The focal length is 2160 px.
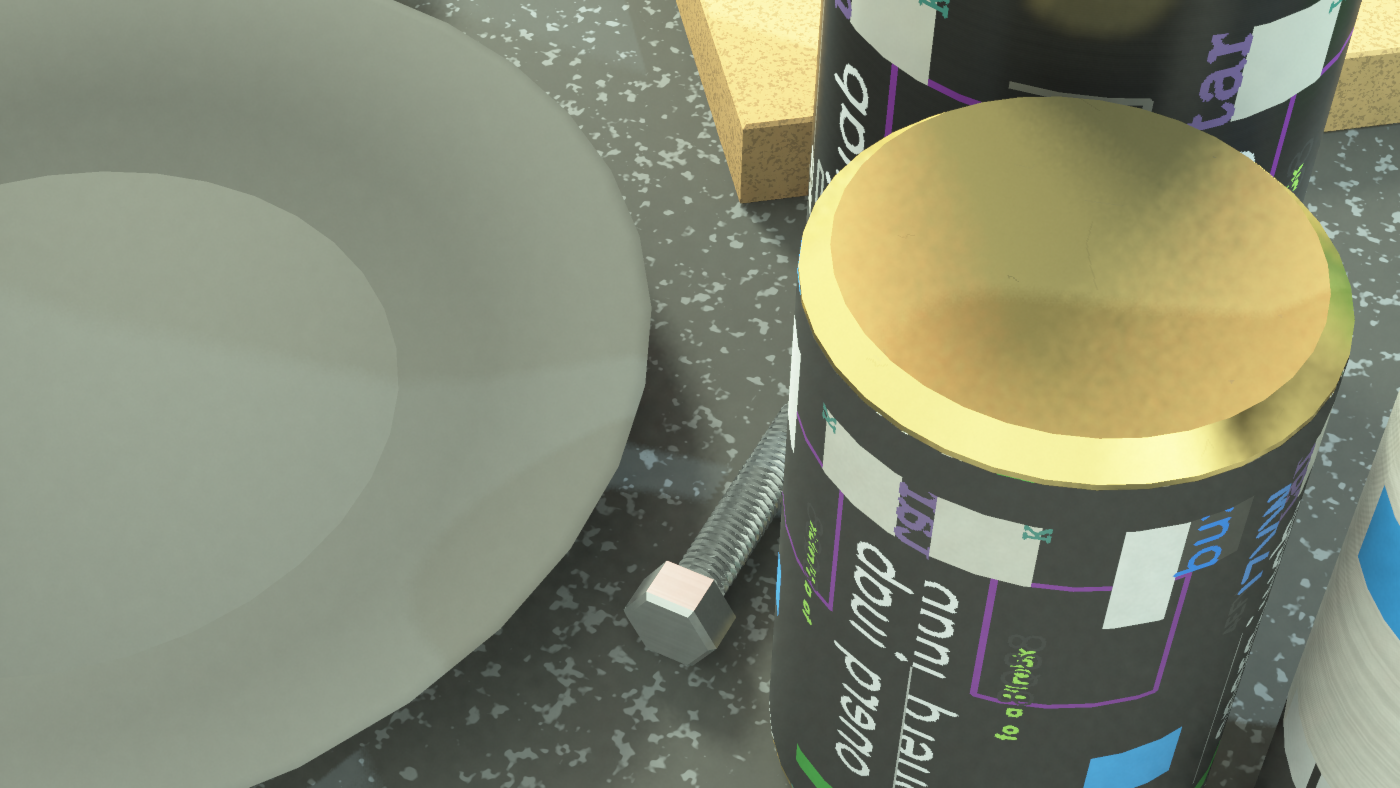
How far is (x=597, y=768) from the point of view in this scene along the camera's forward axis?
1.182 ft

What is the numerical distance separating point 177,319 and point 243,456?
0.040 meters

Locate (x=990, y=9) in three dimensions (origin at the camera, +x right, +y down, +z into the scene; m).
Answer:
(0.043, -0.057, 0.320)

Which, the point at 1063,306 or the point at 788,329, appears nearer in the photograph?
the point at 1063,306

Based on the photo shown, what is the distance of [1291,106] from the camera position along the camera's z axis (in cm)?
33.8

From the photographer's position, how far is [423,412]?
0.406 m

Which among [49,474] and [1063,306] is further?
[49,474]

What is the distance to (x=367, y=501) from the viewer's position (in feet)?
1.289

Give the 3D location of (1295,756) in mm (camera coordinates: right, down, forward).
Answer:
(86, 52, 312)

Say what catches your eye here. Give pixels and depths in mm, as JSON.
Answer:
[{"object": "bolt", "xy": [698, 587], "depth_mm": 367}]

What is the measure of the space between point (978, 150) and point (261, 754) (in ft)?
0.469

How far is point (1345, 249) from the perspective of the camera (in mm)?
450

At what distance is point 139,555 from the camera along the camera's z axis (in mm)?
385

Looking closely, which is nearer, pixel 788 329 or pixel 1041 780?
pixel 1041 780

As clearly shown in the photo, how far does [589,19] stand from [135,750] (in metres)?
0.222

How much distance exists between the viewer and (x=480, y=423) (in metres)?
0.399

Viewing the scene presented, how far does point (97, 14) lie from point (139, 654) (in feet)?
0.537

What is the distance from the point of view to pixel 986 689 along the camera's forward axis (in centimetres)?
29.8
